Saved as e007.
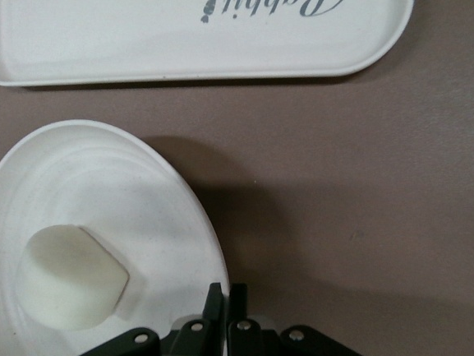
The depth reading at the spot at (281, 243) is 7.2 inches.
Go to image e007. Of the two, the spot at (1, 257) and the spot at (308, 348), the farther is the spot at (1, 257).
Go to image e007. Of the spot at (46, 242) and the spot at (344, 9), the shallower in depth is the spot at (344, 9).
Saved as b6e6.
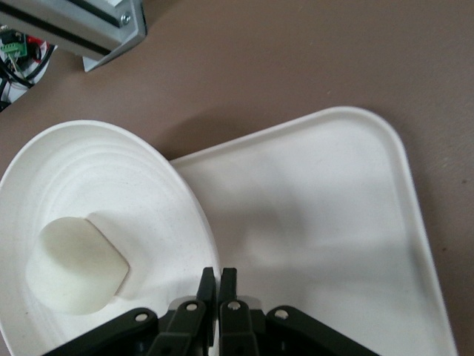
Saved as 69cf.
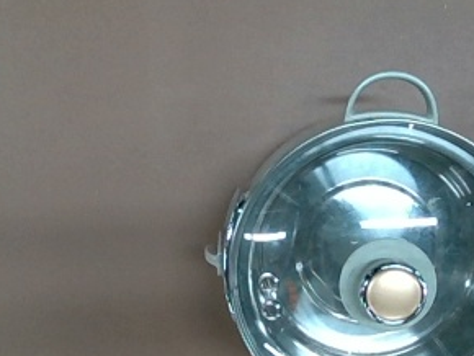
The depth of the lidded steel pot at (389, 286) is 16.8 inches.
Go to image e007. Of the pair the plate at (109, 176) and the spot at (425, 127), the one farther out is the plate at (109, 176).
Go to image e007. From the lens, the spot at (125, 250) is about 8.0 inches away.
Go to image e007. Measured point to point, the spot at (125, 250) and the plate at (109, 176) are 1.9 inches apart.
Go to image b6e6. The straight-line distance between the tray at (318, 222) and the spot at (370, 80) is 3.5 inches.
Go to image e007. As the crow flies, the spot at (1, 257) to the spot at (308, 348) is 8.5 inches.
